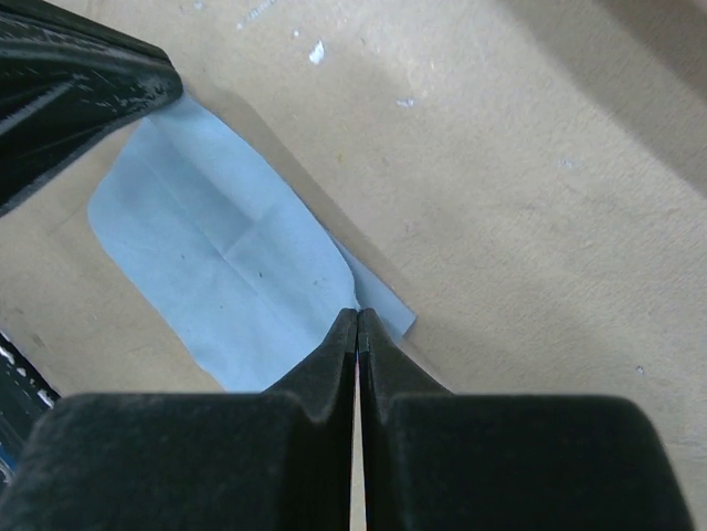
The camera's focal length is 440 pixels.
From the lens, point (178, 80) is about 146 mm away.
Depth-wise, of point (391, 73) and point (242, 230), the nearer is point (391, 73).
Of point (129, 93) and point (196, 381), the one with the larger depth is point (196, 381).
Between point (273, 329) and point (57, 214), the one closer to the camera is point (273, 329).
